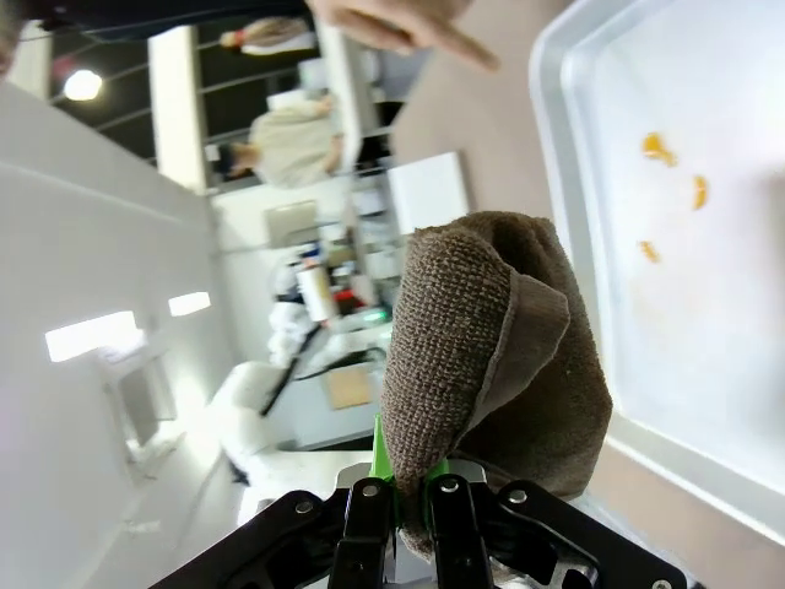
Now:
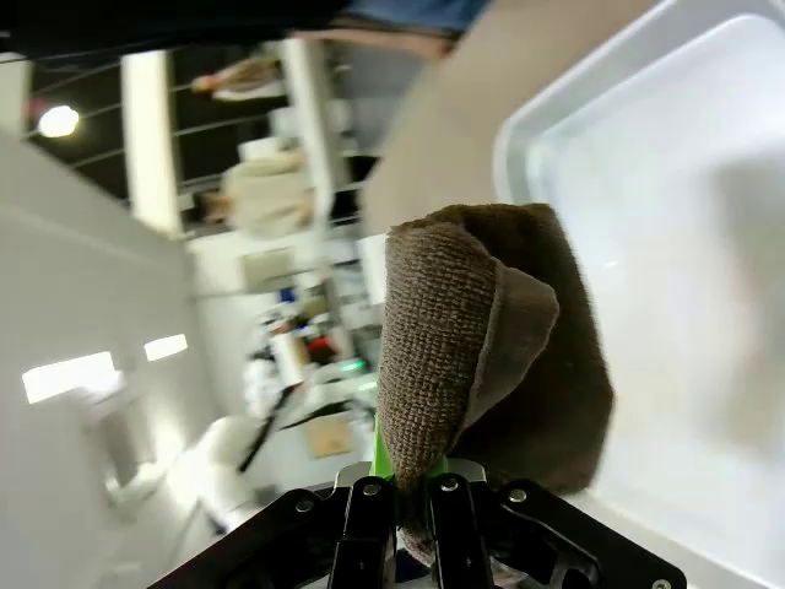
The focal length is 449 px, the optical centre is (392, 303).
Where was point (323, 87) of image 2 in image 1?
[353, 38]
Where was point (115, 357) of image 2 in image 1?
[138, 316]
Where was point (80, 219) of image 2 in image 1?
[103, 176]
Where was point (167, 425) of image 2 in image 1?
[188, 381]
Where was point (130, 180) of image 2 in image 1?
[156, 139]
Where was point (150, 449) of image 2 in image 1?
[170, 407]
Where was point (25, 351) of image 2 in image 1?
[47, 307]
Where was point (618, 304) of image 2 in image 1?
[658, 211]
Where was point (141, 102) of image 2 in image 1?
[164, 62]
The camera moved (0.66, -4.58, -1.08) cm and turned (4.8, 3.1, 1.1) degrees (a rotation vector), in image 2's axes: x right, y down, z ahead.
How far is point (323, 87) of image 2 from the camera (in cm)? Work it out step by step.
Match in image 1: (353, 38)
Lens distortion: too large to triangulate
Depth ≈ 189.8 cm
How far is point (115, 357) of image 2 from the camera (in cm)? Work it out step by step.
Match in image 1: (138, 316)
Lens distortion: too large to triangulate
Depth ≈ 306.4 cm
